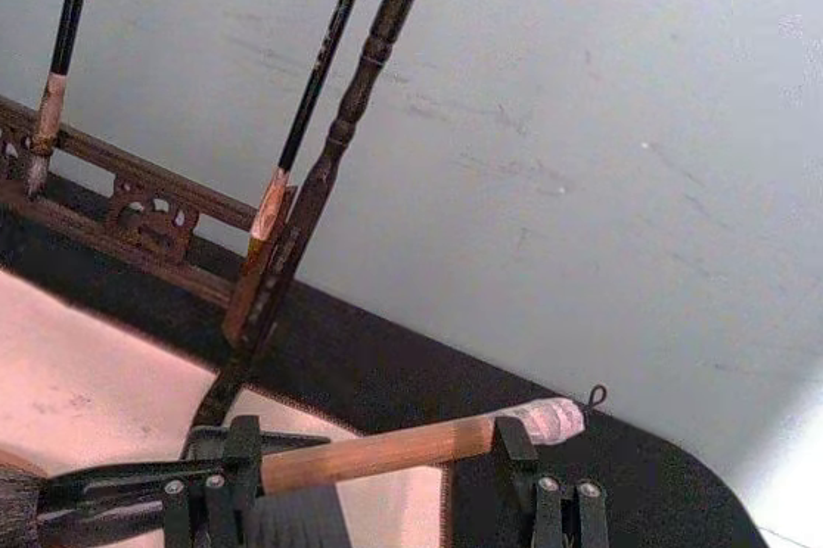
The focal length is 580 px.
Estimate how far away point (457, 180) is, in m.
0.442
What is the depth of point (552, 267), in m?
0.454
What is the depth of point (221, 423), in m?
0.295
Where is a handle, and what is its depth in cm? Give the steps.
Pixel: (376, 454)
Edge pixels: (378, 434), (385, 472)
Apparent span = sqrt((385 - 378)^2 + (472 - 434)^2) = 39 px
Actual span: about 1.3 cm
Distance from the camera = focal length * actual span / apparent span = 580 * 1.3 / 39 = 19.3 cm
